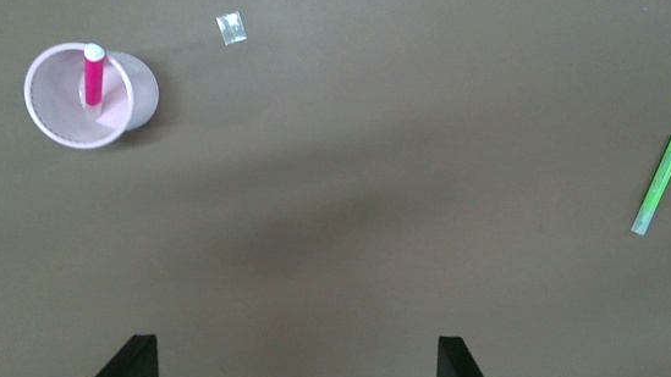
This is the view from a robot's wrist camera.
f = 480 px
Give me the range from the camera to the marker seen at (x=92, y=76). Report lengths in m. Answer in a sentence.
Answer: The marker seen at (x=92, y=76) appears at a camera distance of 0.409m.
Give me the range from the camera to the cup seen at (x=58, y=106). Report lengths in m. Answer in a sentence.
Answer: The cup seen at (x=58, y=106) appears at a camera distance of 0.443m.
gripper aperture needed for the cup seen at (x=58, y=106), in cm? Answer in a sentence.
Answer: The width of the cup seen at (x=58, y=106) is 11.7cm.
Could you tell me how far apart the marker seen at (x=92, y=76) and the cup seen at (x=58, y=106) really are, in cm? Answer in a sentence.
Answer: The 3D distance between the marker seen at (x=92, y=76) and the cup seen at (x=58, y=106) comes to 6.4cm.
